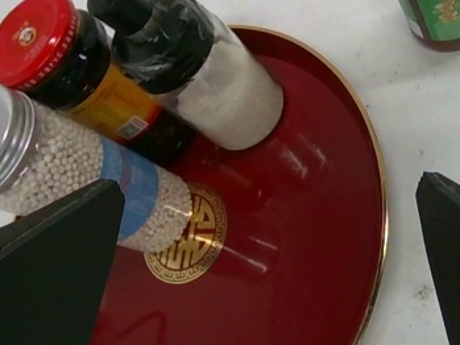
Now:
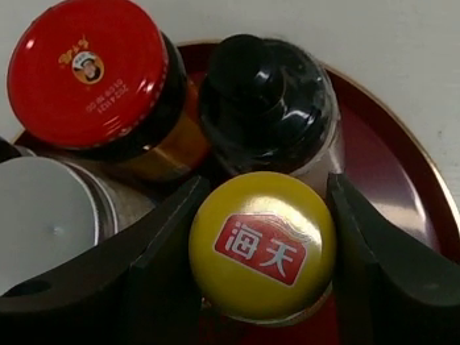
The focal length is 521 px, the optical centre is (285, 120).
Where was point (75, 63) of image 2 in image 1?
[21, 36]
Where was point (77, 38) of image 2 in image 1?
[22, 22]
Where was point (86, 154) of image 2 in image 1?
[35, 97]
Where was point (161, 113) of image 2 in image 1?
[80, 57]
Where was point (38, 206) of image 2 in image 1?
out of view
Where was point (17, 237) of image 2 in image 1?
out of view
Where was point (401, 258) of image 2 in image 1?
on the gripper
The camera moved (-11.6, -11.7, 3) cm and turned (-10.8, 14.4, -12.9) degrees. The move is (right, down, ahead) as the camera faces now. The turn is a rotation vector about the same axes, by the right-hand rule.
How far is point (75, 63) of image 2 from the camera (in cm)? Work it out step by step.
Match in image 1: (21, 36)
Lens distortion: small
Corrected for the turn = (21, 36) rotated by (10.8, -14.4, 12.9) degrees = (-152, -187)
Shift in y = -187 - 63 = -250 px
Pixels from centre = -187 - 120 = -307 px
Depth = (focal length · move down - pixels from centre · move ahead) / shift = (521 · (-11.7) - (-307) · 3) / (-250) = (-6095.7 - (-921)) / (-250) = -5174.7 / (-250) = 20.7 cm
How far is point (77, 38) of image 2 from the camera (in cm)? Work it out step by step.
Match in image 1: (22, 22)
Lens distortion: small
Corrected for the turn = (22, 22) rotated by (10.8, -14.4, 12.9) degrees = (-148, -205)
Shift in y = -205 - 38 = -243 px
Pixels from centre = -205 - 120 = -325 px
Depth = (focal length · move down - pixels from centre · move ahead) / shift = (521 · (-11.7) - (-325) · 3) / (-243) = (-6095.7 - (-975)) / (-243) = -5120.7 / (-243) = 21.1 cm
